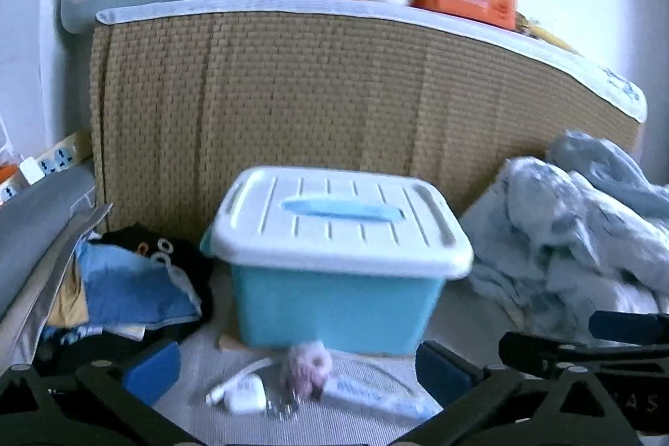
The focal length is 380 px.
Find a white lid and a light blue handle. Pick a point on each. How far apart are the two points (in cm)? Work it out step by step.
White lid: at (284, 218), depth ≈ 38.4 cm
Light blue handle: at (323, 207), depth ≈ 41.2 cm
Gap in the image plane ≈ 4.5 cm
Depth gap = 41.2 − 38.4 = 2.8 cm
Straight-line distance = √(gap in the image plane² + depth gap²) = √(4.5² + 2.8²) = 5.3 cm
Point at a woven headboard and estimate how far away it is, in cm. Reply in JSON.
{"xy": [198, 99], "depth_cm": 52.3}
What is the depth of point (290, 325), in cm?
41.3
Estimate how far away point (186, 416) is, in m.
0.35
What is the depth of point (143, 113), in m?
0.53
